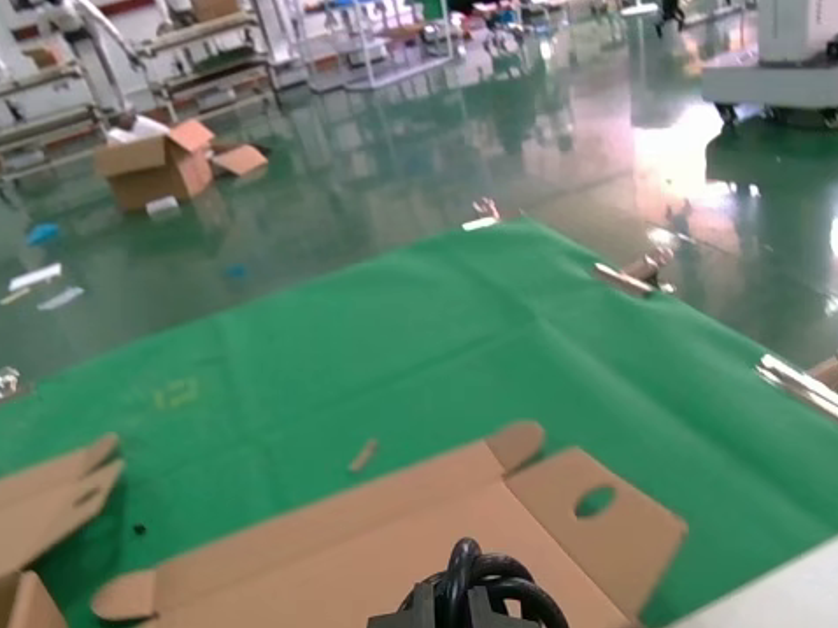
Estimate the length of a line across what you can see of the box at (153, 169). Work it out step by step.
True size ≈ 62.9 cm
Endpoints: (110, 183), (209, 153)
Size in the image = √((209 − 110)² + (183 − 153)²) = 103 px
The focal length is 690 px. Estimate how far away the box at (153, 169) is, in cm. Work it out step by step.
Depth = focal length × true size / size in the image = 690 × 62.9 / 103 = 421.4 cm
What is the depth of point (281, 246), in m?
3.32
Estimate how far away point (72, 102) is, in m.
6.32
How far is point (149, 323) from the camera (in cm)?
283.1
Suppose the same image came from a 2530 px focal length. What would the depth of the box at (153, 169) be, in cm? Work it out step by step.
Depth = focal length × true size / size in the image = 2530 × 62.9 / 103 = 1545.0 cm
